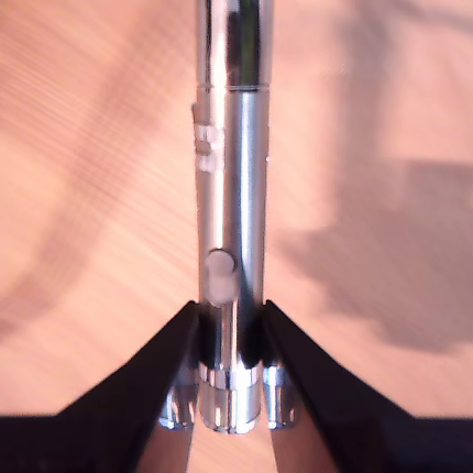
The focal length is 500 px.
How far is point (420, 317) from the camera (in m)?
0.169
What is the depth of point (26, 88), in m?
0.200
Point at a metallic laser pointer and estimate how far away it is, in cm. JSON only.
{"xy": [234, 8], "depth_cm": 9.2}
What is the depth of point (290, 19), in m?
0.159
